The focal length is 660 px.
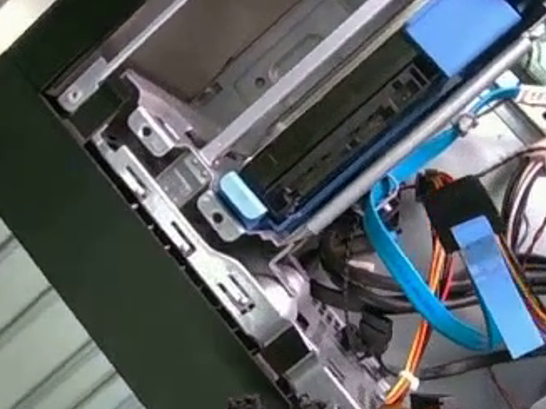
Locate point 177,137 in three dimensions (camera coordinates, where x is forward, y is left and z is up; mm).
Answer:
(227, 33, 23)

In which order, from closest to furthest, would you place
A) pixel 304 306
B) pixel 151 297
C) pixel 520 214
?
pixel 151 297 < pixel 304 306 < pixel 520 214

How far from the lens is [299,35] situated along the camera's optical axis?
35.8 cm

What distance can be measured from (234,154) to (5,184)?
0.238 ft

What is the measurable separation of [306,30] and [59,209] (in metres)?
0.205

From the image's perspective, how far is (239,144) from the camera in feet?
0.700

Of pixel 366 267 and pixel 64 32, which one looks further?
pixel 366 267

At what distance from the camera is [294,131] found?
0.206m

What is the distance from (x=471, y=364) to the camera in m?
0.340

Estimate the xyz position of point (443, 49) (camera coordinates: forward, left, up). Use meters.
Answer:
(0.196, -0.050, 0.046)

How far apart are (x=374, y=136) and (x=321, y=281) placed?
11.8 centimetres

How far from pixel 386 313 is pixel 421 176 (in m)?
0.076

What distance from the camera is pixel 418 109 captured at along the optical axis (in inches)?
8.10

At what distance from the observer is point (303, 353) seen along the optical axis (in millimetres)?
192

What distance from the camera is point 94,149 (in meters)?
0.201

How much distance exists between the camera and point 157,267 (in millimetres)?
193

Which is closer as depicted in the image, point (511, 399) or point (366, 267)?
point (366, 267)

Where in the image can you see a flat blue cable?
(478, 276)

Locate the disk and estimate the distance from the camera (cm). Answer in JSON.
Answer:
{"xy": [351, 131], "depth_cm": 20.5}
